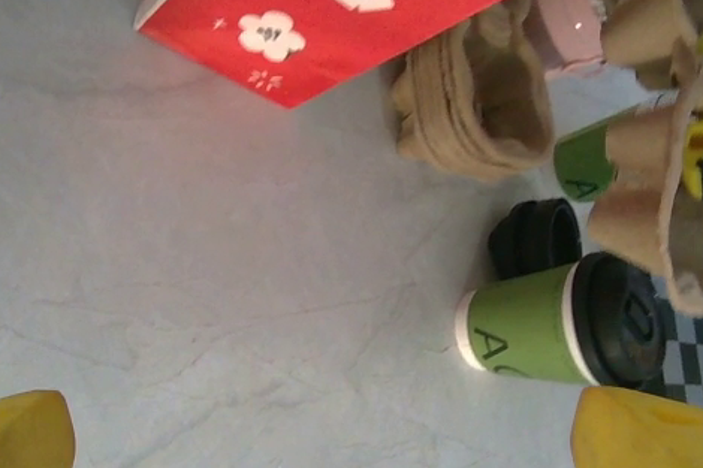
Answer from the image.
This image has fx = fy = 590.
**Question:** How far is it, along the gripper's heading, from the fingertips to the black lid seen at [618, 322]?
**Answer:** Estimated 20.5 centimeters.

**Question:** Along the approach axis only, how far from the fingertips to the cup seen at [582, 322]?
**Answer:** 20.9 centimeters from the fingertips.

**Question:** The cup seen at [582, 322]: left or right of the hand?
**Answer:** Right for the cup seen at [582, 322].

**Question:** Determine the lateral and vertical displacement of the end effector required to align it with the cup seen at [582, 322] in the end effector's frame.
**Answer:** The alignment correction needed for the cup seen at [582, 322] in the gripper's frame is 15.7 centimeters to the right and 14.4 centimeters down.

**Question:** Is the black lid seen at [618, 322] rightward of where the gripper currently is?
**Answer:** yes

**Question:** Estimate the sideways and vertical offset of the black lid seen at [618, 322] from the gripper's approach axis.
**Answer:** It's 17.5 centimeters to the right and 14.1 centimeters down in the gripper's frame.

